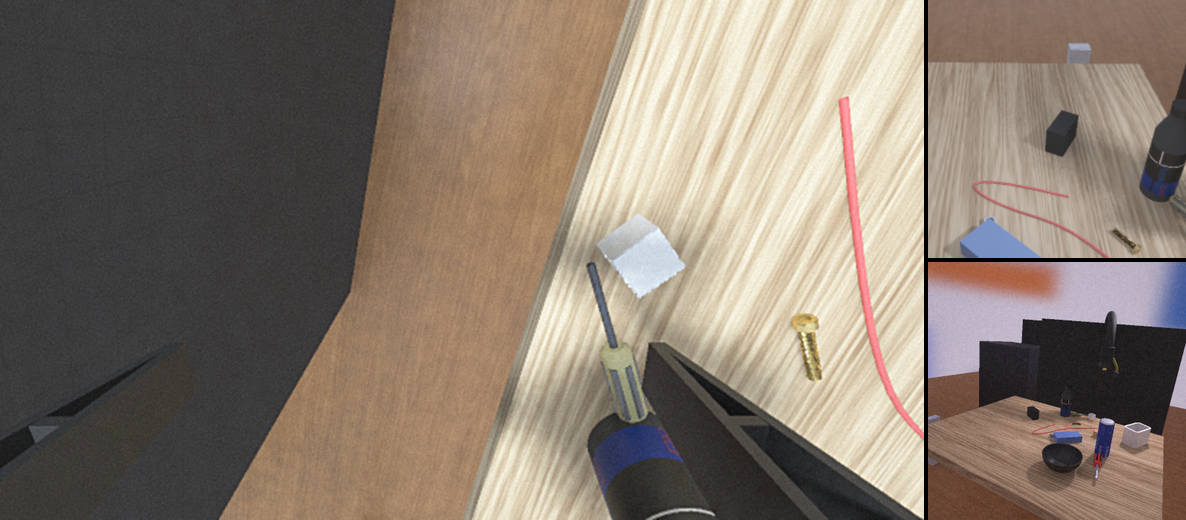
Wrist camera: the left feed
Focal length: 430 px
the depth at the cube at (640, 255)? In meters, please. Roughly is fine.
about 0.21 m
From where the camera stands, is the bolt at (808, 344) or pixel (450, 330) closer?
the bolt at (808, 344)
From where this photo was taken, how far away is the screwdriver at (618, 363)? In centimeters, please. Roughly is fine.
about 25 cm
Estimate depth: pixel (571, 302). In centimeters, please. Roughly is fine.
about 25 cm
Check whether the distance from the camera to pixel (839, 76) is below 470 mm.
yes
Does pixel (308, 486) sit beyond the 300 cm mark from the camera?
no
